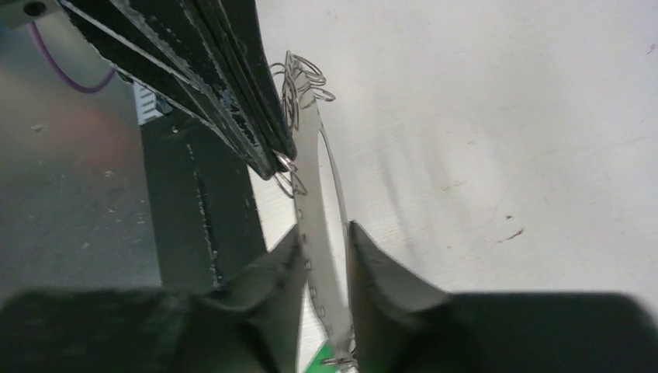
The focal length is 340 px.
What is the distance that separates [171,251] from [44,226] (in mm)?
189

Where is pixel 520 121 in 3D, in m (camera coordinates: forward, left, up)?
(0.320, -0.183, 0.065)

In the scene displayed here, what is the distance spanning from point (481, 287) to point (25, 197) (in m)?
0.55

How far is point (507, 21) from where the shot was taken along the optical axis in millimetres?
342

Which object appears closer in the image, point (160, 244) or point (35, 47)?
point (160, 244)

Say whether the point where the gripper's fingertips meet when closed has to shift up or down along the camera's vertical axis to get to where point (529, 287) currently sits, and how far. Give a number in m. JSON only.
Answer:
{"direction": "down", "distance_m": 0.068}

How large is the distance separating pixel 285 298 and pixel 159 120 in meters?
0.40

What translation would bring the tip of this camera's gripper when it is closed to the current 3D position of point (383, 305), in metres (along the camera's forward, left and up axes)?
(-0.086, -0.011, -0.004)

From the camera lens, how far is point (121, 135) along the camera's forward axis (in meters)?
0.42

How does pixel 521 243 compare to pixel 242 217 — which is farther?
pixel 242 217

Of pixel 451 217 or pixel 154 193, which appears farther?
pixel 154 193

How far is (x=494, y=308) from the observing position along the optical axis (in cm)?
3.2

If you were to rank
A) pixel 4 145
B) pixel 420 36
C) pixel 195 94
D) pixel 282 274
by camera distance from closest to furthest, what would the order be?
pixel 282 274 < pixel 195 94 < pixel 420 36 < pixel 4 145

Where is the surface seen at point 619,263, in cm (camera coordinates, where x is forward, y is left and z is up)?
(28.1, -24.6, -6.2)

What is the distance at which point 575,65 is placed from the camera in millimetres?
319

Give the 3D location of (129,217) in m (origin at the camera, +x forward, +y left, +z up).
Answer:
(0.391, 0.235, -0.033)

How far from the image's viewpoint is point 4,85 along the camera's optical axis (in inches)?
18.91

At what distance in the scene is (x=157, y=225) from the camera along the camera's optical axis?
0.38 m

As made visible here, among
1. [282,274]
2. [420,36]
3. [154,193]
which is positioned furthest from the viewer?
[154,193]

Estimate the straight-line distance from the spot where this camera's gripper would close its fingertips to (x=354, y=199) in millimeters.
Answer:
192

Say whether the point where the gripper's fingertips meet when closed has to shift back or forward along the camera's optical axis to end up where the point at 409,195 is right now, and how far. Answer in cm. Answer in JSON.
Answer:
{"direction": "forward", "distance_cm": 17.9}

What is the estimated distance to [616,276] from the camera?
0.917 ft

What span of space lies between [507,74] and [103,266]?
488 millimetres

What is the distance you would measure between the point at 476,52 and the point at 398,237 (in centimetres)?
20.6

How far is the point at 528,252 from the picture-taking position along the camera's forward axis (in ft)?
0.97

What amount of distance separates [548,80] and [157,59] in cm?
35.2

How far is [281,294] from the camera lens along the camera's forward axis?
79 millimetres
